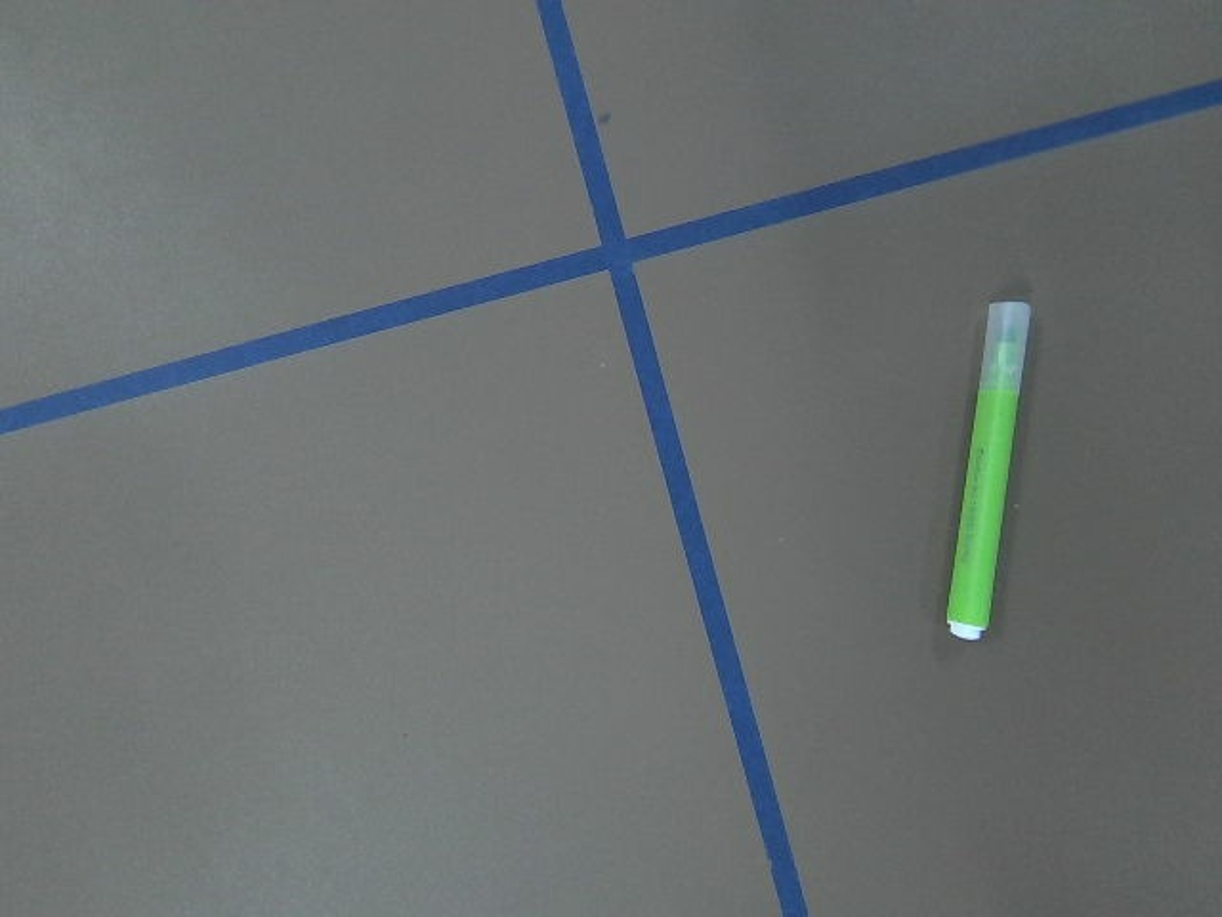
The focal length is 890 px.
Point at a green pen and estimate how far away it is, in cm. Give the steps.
Pixel: (995, 421)
Edges: (965, 639), (1011, 302)
Size in the image = sqrt((1011 - 965)^2 + (639 - 302)^2) = 340 px
Physical size: about 13.5 cm
Distance from the camera = focal length * physical size / size in the image = 890 * 13.5 / 340 = 35.3 cm
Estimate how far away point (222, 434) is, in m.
0.368
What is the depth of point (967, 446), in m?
0.364
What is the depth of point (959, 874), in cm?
36.5
